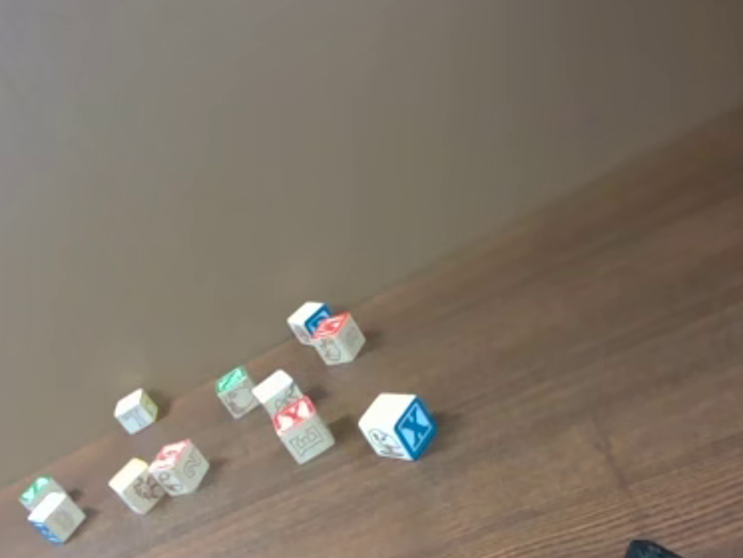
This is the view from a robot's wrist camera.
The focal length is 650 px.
> check: width of the small wooden cube at (180, 465) < 70 mm? Write 1 for yes and 0 for no.
1
> Need depth of the small wooden cube at (180, 465) from the camera. No need to be exact.
517 mm
